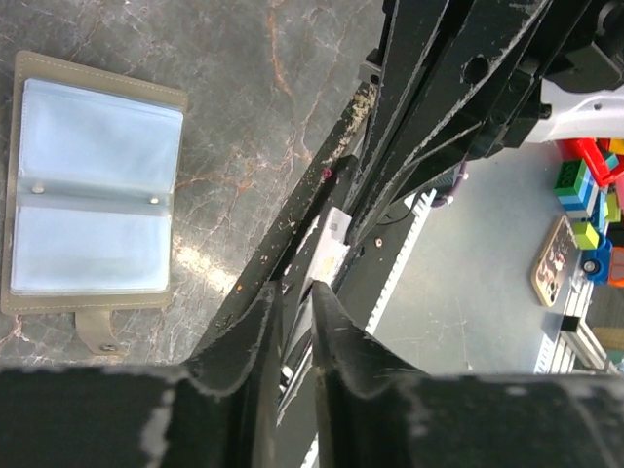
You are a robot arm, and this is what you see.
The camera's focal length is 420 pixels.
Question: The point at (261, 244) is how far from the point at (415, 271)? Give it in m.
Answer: approx. 0.202 m

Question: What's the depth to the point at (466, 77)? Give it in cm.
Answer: approx. 15.4 cm

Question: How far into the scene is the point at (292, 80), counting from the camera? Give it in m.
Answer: approx. 0.388 m

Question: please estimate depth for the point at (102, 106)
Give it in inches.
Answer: approx. 10.3 in

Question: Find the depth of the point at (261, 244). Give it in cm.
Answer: approx. 36.5 cm

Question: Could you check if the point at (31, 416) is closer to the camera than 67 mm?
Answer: yes

